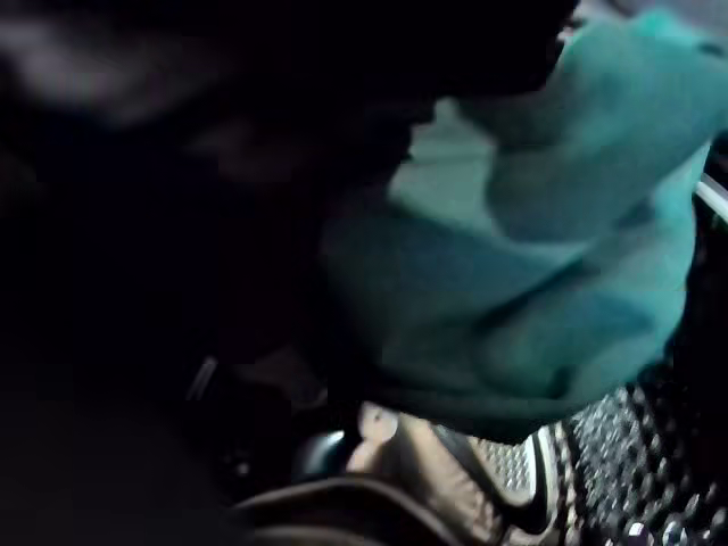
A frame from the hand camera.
Along the camera's viewing axis, the spot at [286, 159] is 5.1 cm out.
The spot at [585, 446] appears at a camera distance of 11.4 cm.
Compared with the spot at [92, 422], the spot at [433, 504] is farther from the lens by 8.0 cm.
Measured from the camera, the spot at [400, 117] is 4.9 cm away.
The spot at [406, 102] and the spot at [138, 414] differ in depth, and the closer of them is the spot at [406, 102].
The distance separating the spot at [138, 414] and the spot at [433, 504] is roughly 12.5 cm.
